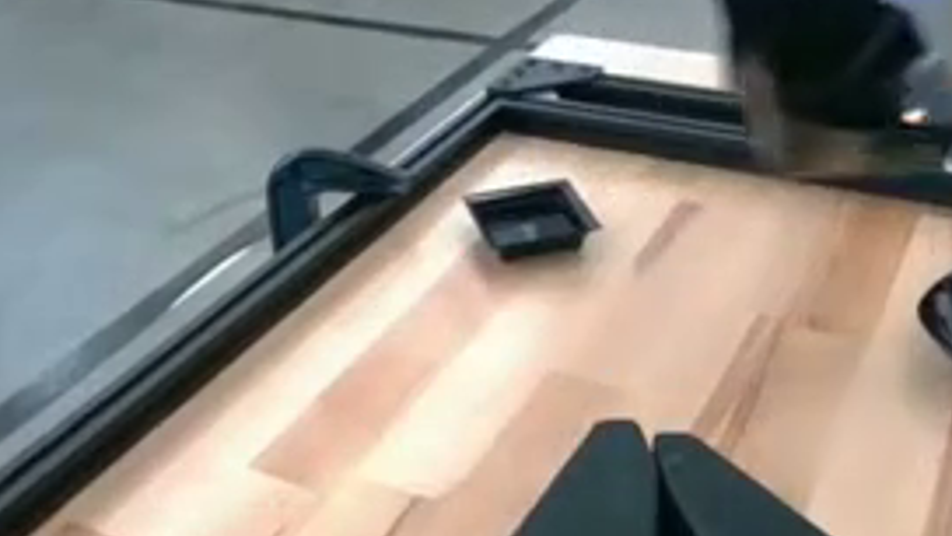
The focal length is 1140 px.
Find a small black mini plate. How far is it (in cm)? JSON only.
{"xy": [537, 218], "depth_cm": 62.0}
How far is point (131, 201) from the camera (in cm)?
258.4
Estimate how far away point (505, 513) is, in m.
0.444
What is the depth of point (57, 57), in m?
3.341
